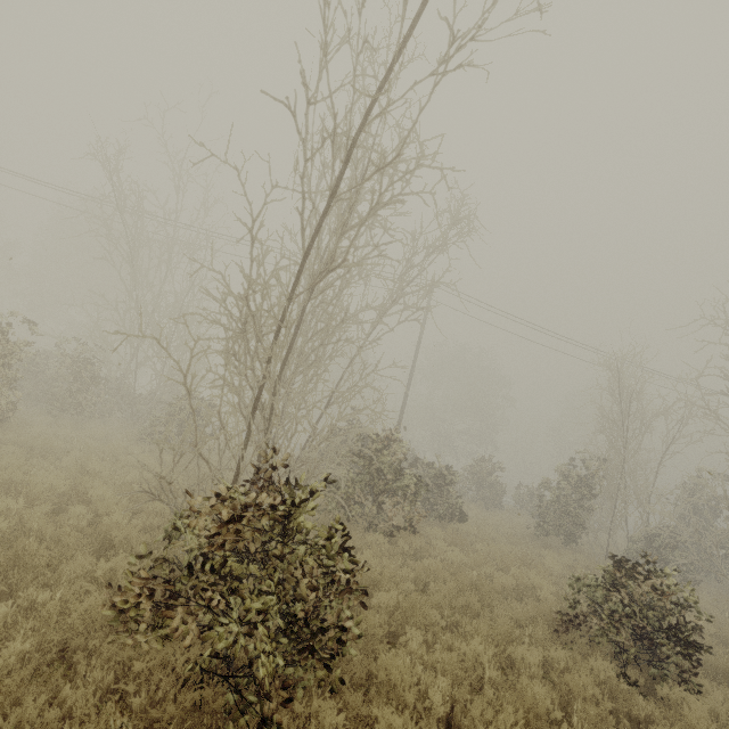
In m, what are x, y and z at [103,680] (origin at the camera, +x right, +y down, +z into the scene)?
(-2.60, 3.15, 3.63)

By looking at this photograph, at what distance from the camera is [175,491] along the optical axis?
9.29 meters

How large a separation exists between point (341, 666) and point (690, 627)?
235 inches

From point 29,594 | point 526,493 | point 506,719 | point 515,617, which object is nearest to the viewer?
point 506,719

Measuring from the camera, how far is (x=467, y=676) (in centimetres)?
517

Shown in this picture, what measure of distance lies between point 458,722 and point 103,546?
600cm

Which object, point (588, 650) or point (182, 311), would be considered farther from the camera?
point (182, 311)

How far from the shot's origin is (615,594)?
6.71 metres

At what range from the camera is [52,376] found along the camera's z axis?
50.4ft

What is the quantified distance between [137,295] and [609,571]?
20638 mm

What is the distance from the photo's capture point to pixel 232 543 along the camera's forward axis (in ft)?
10.6

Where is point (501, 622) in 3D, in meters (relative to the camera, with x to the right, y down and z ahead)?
(2.34, 4.41, 6.23)

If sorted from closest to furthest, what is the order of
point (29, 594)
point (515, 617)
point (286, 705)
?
point (286, 705)
point (29, 594)
point (515, 617)

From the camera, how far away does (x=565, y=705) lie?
510cm

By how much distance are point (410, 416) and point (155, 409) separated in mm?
29546

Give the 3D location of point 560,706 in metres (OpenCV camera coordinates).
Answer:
(2.76, 4.81, 5.12)

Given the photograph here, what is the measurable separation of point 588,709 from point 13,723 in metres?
6.34

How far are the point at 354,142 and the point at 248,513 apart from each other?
4.25m

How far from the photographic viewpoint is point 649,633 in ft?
20.6

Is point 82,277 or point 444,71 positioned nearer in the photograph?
point 444,71

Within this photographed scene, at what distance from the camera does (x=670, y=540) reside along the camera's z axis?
15281mm

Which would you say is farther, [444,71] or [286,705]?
[444,71]
